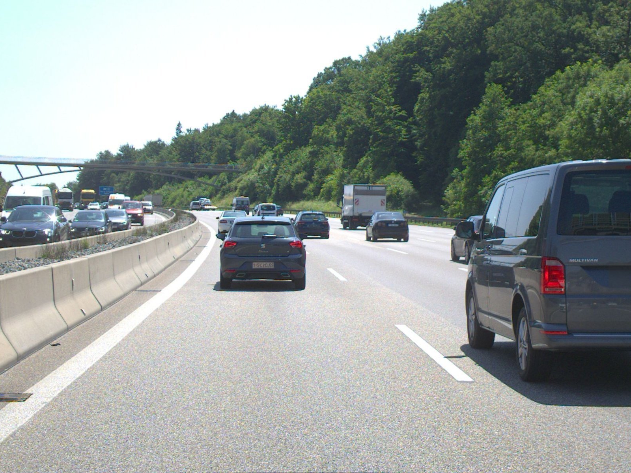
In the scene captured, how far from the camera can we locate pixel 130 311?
67.7 feet

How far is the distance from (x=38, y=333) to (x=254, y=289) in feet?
41.3

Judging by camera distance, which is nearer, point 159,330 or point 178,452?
point 178,452

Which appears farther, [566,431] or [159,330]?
[159,330]

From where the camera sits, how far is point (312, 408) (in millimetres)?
10626

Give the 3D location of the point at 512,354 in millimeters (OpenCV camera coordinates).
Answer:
(1994, 1189, 13662)

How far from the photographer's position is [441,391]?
38.4 feet

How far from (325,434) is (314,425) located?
33 cm

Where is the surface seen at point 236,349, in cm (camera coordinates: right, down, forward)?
(-88, 125, 1511)

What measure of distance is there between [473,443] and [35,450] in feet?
9.42

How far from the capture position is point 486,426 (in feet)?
32.1

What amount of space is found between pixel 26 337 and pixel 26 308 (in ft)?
1.77

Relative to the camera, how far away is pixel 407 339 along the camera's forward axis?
16.5 m

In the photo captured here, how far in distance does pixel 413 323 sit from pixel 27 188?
50.5 m

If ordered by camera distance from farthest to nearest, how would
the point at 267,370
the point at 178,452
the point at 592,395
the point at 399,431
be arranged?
1. the point at 267,370
2. the point at 592,395
3. the point at 399,431
4. the point at 178,452

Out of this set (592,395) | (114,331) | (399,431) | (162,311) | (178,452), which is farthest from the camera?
(162,311)

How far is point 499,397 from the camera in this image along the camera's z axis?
11.4 m

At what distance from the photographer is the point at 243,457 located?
8.53m

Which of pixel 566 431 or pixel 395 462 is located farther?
pixel 566 431

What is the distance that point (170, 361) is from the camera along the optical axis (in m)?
13.9

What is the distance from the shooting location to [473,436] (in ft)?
30.6

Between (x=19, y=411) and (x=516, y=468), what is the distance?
13.4 feet

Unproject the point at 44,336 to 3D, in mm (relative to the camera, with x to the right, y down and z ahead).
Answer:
(-2934, 1078, 14610)
